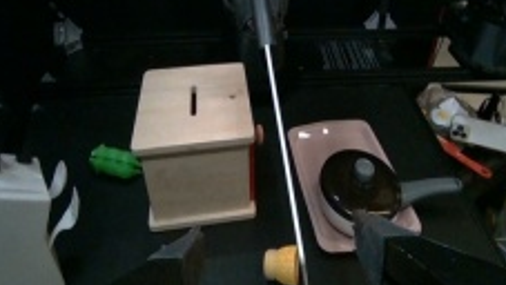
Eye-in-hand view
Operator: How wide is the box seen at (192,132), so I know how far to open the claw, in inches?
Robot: I'd put it at 5.2 in.
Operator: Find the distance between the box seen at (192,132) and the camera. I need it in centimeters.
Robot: Close to 40.8 cm.
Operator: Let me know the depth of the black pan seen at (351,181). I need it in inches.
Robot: The camera is 17.7 in from the black pan seen at (351,181).
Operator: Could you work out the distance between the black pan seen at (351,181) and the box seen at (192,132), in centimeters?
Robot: That's roughly 20.3 cm.
